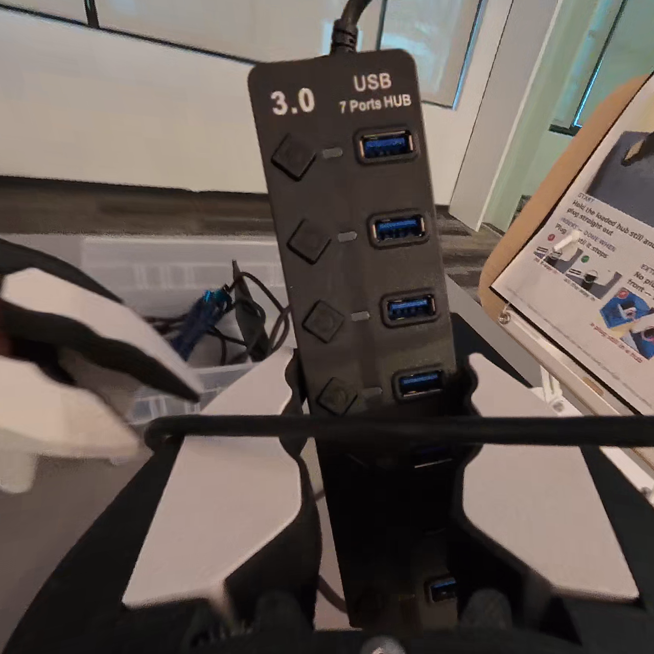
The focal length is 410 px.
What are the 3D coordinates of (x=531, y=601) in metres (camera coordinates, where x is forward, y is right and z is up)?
(0.055, 0.032, -0.043)

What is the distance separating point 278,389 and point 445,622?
0.092 m

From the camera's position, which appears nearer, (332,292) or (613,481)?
(613,481)

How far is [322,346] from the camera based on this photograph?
11.7cm

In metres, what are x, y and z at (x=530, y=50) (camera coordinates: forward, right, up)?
(2.820, 1.394, 1.815)

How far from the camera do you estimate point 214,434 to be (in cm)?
9.1

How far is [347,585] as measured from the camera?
12.0 centimetres

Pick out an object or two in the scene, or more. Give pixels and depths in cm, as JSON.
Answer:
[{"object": "black USB hub", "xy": [349, 226], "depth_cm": 11.6}]

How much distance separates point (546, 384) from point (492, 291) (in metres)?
0.127

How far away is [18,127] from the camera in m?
2.449

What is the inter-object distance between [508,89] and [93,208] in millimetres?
2788

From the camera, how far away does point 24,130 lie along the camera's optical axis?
8.077 ft

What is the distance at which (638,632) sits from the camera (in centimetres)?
4.6

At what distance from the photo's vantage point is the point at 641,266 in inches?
11.45

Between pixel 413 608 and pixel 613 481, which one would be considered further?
pixel 413 608

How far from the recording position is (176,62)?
8.254 feet

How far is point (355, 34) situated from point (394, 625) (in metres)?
0.172
